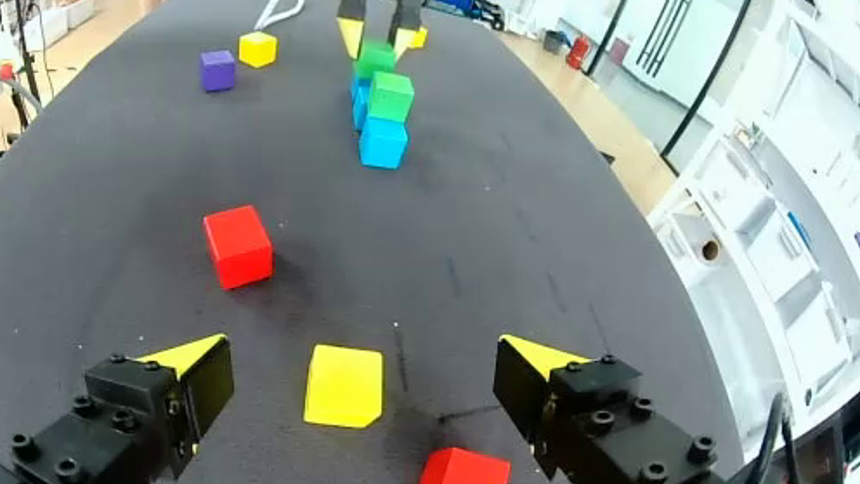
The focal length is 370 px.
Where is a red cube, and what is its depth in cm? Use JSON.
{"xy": [240, 247], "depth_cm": 17.5}
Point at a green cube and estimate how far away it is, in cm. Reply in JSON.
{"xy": [390, 91], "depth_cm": 26.6}
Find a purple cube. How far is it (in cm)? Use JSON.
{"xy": [217, 65], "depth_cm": 30.0}
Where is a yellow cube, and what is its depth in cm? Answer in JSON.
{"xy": [344, 377], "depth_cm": 14.2}
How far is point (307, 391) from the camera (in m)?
0.16
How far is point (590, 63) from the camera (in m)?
3.71
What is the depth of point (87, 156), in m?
0.22
